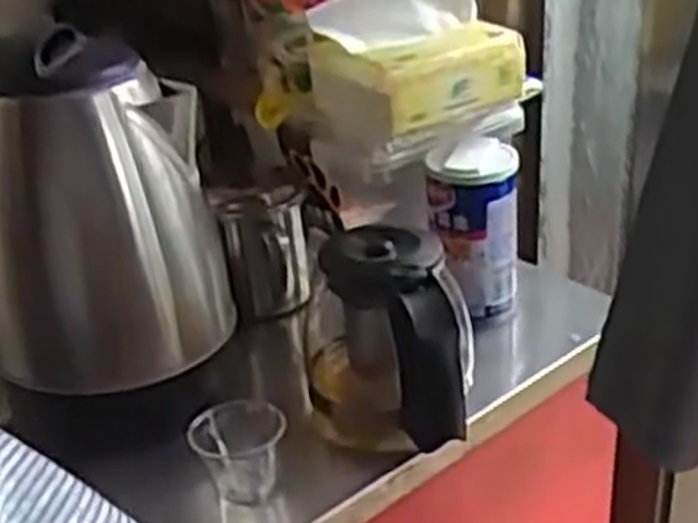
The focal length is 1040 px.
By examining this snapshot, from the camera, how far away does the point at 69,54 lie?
0.633 metres

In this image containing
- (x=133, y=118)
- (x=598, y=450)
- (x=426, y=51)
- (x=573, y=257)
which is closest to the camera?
(x=133, y=118)

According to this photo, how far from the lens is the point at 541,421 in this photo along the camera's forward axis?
731 millimetres

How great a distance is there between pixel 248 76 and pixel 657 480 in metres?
0.474

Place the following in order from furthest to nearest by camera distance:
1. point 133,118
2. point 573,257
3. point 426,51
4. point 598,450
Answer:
point 573,257
point 598,450
point 426,51
point 133,118

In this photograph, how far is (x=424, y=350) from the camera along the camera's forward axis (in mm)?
585

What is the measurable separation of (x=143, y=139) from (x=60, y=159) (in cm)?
4.7

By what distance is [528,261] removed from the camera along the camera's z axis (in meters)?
0.869

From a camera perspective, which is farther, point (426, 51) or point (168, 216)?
point (426, 51)

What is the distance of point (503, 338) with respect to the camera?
762mm

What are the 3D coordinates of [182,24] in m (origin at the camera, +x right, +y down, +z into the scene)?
(-0.122, -0.177, 0.829)

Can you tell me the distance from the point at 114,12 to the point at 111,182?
11.38 inches

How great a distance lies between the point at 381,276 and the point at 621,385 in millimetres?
169

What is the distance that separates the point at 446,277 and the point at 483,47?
187 millimetres

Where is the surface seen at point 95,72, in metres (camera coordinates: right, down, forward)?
(-0.136, -0.101, 0.604)

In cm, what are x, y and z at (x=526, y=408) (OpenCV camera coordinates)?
(12.3, 10.2, 71.0)

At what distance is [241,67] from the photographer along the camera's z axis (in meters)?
0.823

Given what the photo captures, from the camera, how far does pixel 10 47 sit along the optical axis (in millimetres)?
631

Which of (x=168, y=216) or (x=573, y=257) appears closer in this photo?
(x=168, y=216)

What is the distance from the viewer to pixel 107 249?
0.652 m

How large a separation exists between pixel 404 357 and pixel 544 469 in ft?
0.662

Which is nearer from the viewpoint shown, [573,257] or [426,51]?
[426,51]

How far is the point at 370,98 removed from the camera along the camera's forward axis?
712mm
